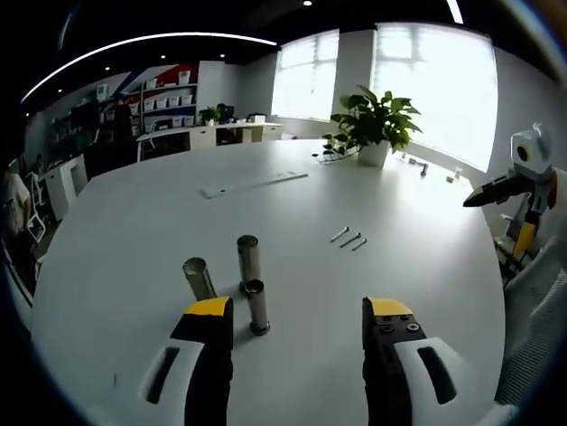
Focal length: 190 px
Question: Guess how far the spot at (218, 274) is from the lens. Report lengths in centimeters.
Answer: 20.5

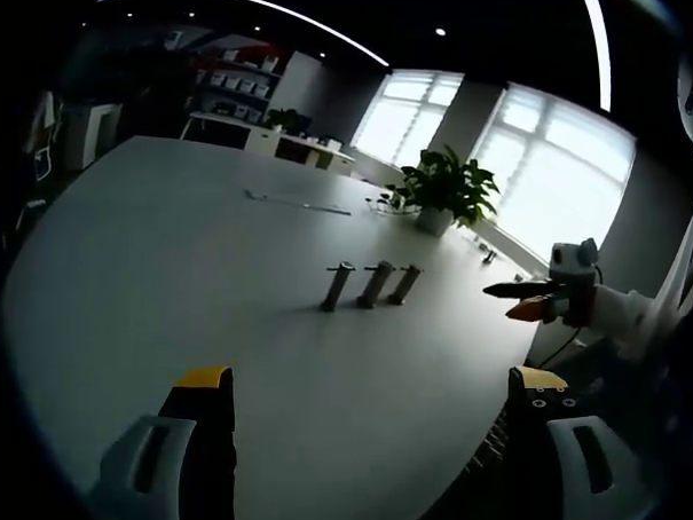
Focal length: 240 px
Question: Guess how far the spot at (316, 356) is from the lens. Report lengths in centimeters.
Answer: 21.7

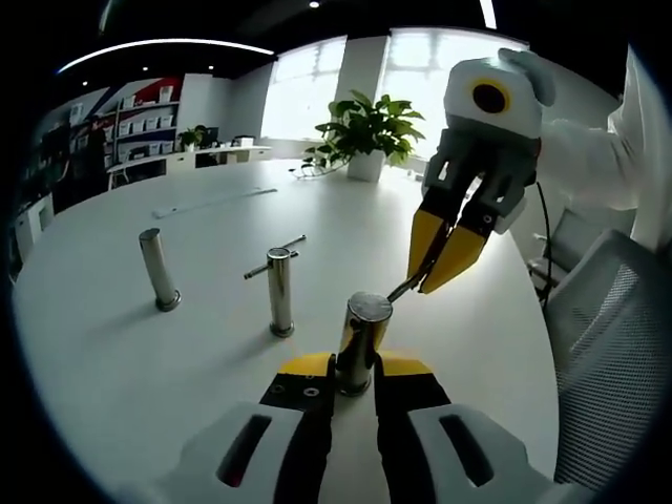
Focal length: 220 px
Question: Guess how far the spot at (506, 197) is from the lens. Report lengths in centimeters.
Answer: 11.7

